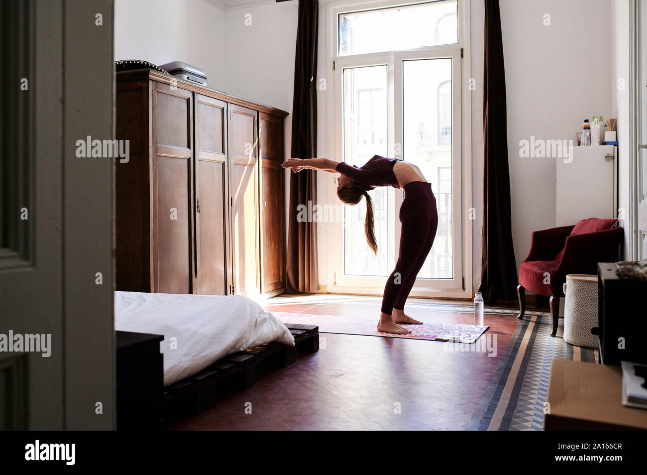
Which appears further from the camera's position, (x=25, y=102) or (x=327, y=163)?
(x=327, y=163)

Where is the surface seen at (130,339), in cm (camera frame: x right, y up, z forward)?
(-52, -28, 142)

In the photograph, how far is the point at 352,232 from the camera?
609 cm

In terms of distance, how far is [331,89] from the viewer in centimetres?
605

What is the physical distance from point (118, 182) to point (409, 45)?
342 centimetres

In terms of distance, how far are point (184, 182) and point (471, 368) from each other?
2.87 meters

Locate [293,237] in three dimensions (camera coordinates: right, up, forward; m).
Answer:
(-0.34, 0.00, 6.09)

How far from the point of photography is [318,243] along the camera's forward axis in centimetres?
618

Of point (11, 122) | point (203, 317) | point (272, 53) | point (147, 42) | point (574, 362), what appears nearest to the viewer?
point (11, 122)

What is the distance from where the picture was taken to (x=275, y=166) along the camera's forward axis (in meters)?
6.12

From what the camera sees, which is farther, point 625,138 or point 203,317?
point 625,138

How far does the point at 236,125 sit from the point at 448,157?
2.27m

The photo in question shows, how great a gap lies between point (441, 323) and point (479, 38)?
10.1 feet

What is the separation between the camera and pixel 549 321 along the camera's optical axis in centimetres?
446

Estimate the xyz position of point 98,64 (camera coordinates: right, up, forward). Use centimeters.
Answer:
(-48, 37, 112)

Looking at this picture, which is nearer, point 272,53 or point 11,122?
point 11,122

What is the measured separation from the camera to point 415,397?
104 inches

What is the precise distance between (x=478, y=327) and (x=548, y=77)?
273cm

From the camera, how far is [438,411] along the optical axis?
2436 mm

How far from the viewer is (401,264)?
403 cm

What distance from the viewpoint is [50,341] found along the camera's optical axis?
101 centimetres

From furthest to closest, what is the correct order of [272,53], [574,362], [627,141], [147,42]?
1. [272,53]
2. [147,42]
3. [627,141]
4. [574,362]
